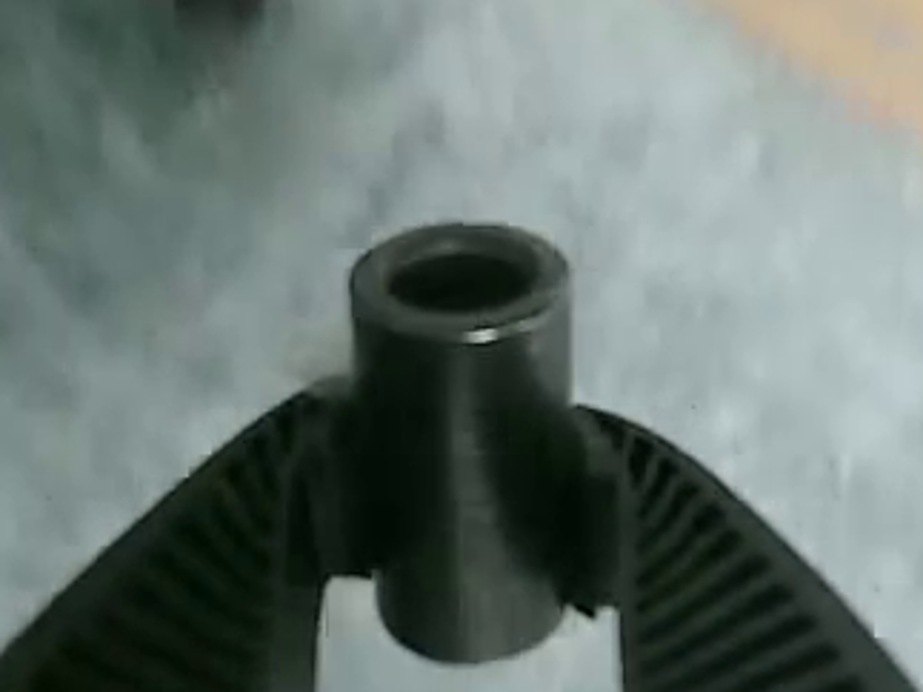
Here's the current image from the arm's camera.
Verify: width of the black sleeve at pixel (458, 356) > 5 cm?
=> no
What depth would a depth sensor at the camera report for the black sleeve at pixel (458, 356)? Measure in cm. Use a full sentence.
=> From the lens, the black sleeve at pixel (458, 356) is about 10.8 cm away.
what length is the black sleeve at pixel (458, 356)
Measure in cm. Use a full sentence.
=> The real-world length of the black sleeve at pixel (458, 356) comes to approximately 4.0 cm.
